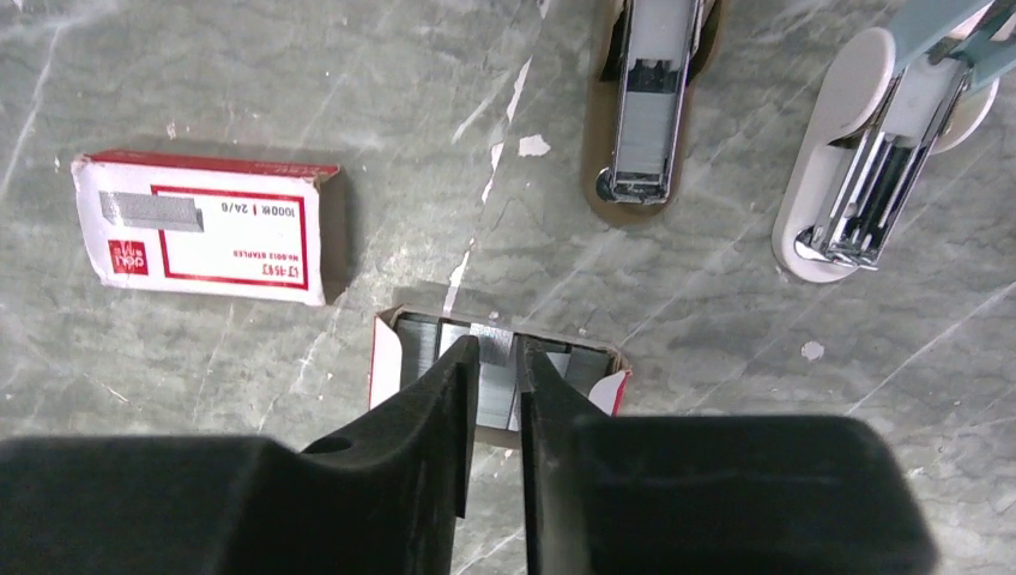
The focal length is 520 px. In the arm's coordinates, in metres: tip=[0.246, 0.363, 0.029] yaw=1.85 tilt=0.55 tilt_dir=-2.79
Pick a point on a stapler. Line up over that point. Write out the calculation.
Stapler: at (908, 90)
Spot straight below the gripper: (501, 331)
Error right in the image ≈ 0.100 m
Error up in the image ≈ 0.069 m
Image right, in the arm's axes = (cos(yaw), sin(yaw)) = (cos(1.85), sin(1.85)) = (-0.276, 0.961)
Image up, in the arm's axes = (-sin(yaw), cos(yaw)) = (-0.961, -0.276)
Move = error right × image right + error up × image up = 0.100 × (-0.276, 0.961) + 0.069 × (-0.961, -0.276) = (-0.094, 0.077) m
Target = tip + move = (0.246, 0.363) + (-0.094, 0.077) = (0.152, 0.440) m
Length of the move = √((-0.094)² + 0.077²) = 0.122 m
Already lined up (within 0.02 m)? 0.122 ≥ 0.02, so no
